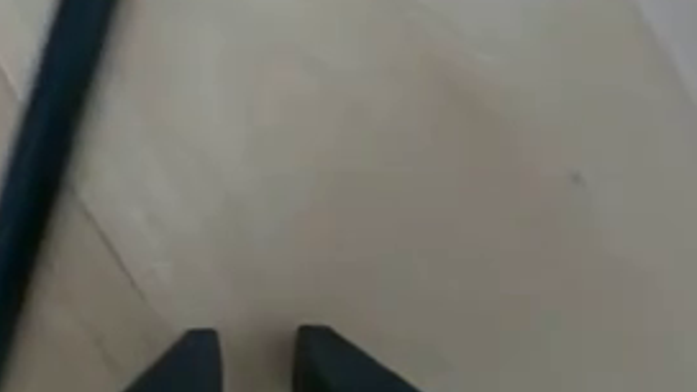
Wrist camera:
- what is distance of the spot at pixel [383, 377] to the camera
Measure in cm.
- 8.9 cm
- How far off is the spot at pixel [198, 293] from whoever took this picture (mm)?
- 112 mm
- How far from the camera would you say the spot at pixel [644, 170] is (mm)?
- 111 mm
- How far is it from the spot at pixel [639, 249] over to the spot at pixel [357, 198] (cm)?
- 3.5 cm
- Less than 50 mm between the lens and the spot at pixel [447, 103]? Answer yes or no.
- no
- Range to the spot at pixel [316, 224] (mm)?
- 112 mm
